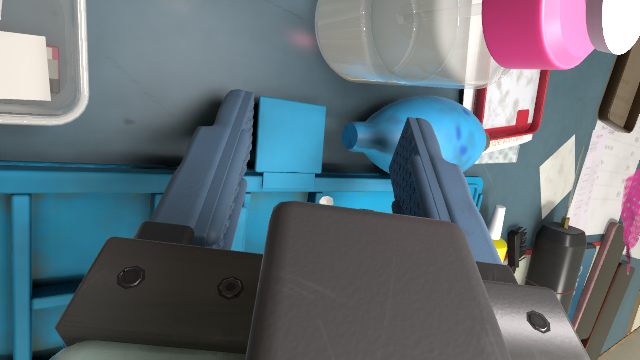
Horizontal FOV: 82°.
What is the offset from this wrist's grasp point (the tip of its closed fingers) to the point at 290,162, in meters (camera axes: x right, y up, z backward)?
(-0.017, -0.012, -0.015)

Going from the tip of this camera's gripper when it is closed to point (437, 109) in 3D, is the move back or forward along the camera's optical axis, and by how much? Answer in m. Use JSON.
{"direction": "forward", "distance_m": 0.023}

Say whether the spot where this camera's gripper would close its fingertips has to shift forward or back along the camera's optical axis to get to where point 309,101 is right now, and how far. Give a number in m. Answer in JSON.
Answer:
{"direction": "forward", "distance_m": 0.025}

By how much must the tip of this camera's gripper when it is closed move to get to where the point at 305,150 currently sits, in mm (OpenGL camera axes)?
(-10, -6, -19)

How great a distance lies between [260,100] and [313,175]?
4.4cm

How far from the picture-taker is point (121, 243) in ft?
0.23

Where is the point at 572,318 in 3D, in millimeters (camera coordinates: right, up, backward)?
(312, -171, -452)

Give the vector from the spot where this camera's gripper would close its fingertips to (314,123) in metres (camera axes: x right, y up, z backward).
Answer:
(-0.005, 0.007, -0.020)

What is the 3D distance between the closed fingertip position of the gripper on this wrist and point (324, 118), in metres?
0.03

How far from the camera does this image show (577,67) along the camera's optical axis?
323 millimetres

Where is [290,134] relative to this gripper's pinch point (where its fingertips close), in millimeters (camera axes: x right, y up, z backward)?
(-16, 1, -13)

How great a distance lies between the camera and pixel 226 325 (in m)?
0.06

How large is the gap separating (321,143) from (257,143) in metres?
0.03

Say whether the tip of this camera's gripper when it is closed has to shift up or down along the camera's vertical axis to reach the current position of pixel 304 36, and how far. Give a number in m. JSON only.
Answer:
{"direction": "up", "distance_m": 0.047}

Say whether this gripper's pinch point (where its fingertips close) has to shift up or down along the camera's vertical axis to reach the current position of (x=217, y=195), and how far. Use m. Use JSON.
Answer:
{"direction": "down", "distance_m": 0.025}

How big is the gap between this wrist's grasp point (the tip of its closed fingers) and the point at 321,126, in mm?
23

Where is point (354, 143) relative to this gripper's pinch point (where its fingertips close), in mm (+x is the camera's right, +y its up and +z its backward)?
(13, -3, -13)

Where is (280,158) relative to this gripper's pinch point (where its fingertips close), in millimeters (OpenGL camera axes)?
(-21, -11, -11)

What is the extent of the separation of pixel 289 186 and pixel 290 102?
0.128 ft

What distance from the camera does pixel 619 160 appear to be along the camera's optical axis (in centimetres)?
43.5
